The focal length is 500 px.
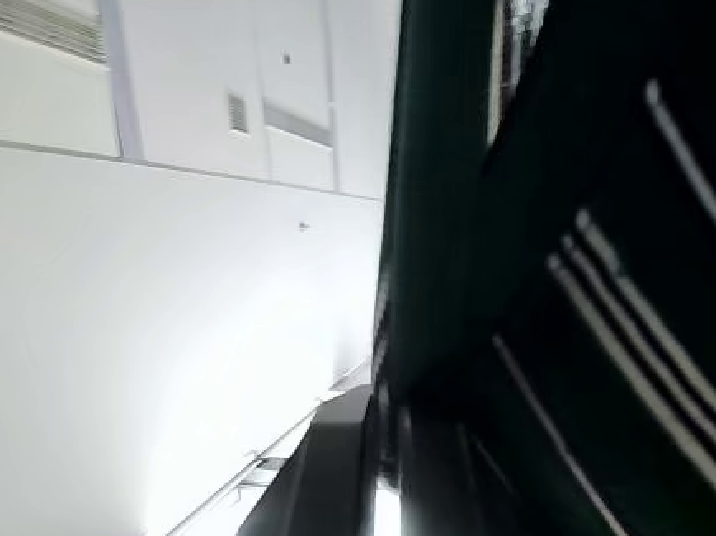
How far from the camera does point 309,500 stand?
66 millimetres

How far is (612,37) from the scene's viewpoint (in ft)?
0.225

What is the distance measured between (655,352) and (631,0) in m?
0.045

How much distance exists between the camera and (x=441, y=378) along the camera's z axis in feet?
0.283

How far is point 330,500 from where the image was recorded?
66mm

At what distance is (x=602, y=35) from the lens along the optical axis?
0.069 m

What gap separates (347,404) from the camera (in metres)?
0.089

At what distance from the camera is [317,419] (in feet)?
0.272

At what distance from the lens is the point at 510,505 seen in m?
0.063

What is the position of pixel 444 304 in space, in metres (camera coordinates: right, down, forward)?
(0.014, 0.006, 0.082)

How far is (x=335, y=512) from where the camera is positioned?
2.51 inches

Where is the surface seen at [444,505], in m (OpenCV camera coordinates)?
(0.012, 0.032, 0.063)

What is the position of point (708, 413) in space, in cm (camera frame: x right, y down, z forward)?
(4.9, 2.0, 6.7)
